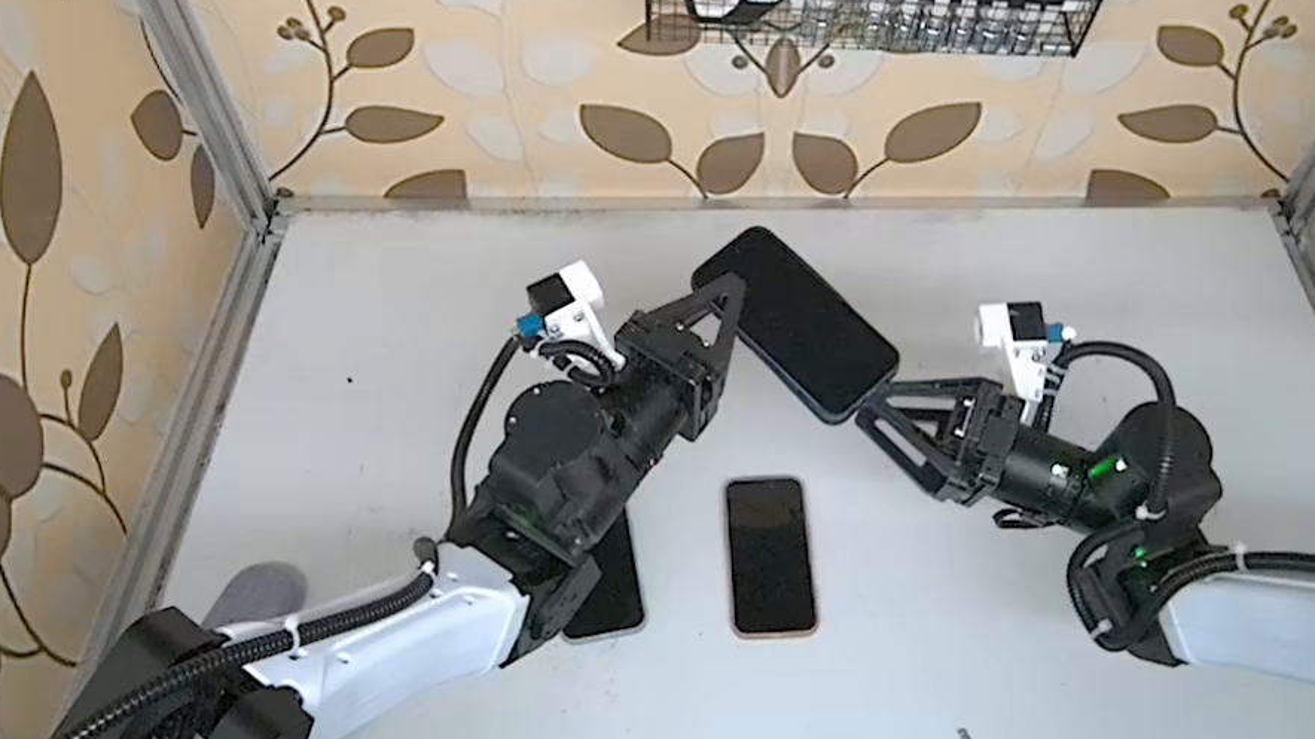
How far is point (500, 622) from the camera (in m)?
0.606
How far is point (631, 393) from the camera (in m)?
0.706
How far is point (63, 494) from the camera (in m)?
0.922
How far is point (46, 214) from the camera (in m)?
0.912
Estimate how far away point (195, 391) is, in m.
1.132
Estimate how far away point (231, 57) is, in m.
1.119
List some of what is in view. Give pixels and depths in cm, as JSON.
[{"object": "middle phone in pink case", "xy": [772, 559], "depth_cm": 94.7}]
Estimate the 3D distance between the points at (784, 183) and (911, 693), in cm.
59.4
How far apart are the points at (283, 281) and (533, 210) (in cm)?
27.9
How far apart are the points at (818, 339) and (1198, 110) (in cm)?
63.6
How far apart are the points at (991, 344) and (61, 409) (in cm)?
76.6
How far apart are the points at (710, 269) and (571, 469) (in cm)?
20.9
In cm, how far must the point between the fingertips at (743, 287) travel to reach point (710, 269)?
2.6
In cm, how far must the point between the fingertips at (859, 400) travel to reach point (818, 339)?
5.8
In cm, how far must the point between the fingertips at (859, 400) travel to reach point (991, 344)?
10.3
